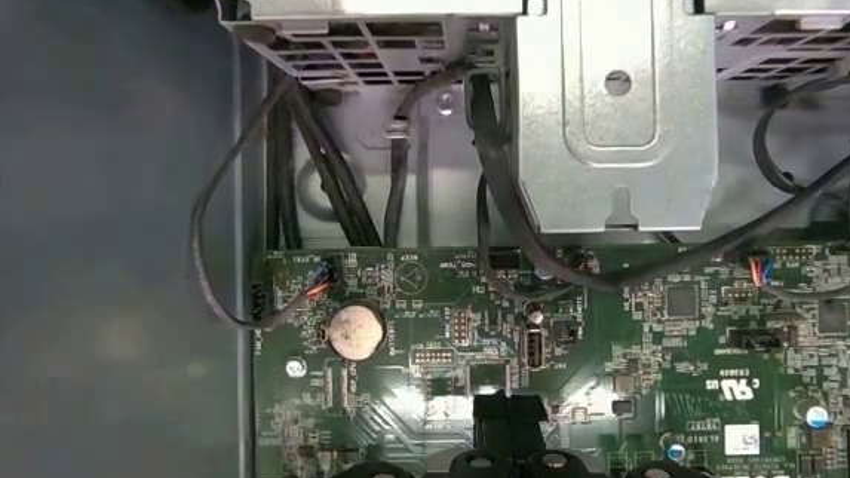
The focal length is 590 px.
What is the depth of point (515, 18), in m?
0.14
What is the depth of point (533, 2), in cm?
14.4
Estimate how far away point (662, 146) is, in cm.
14.2
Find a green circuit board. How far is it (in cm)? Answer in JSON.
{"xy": [700, 371], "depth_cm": 22.4}
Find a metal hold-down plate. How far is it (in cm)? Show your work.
Location: (617, 150)
Edges: (516, 52), (712, 47)
Size in pixels = sqrt((712 - 516)**2 + (52 - 47)**2) = 196 px
Real size ~ 4.8 cm
Depth = focal length * real size / size in pixels = 590 * 4.8 / 196 = 14.4 cm
